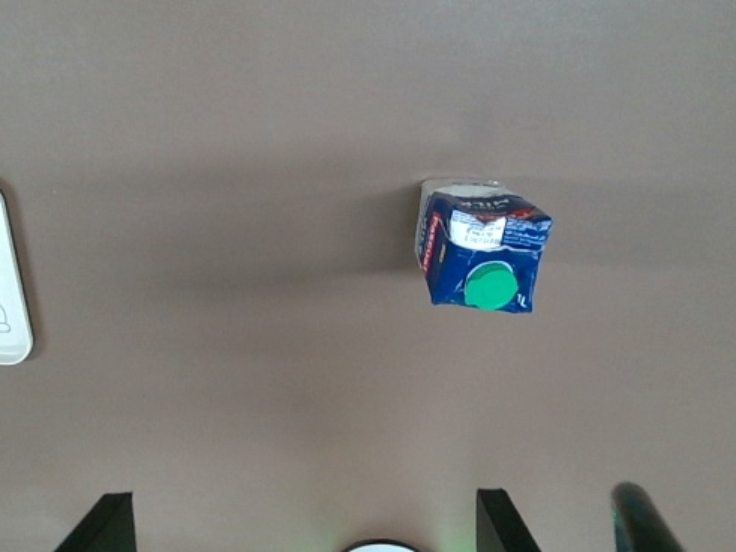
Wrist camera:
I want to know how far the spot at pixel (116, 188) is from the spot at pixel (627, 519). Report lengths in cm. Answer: 53.6
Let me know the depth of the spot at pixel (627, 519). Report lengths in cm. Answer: 20.3
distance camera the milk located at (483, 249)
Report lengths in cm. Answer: 36.4
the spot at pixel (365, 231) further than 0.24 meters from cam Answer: yes
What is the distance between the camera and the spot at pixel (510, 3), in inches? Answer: 19.8
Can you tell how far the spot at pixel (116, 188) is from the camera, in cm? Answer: 57.5
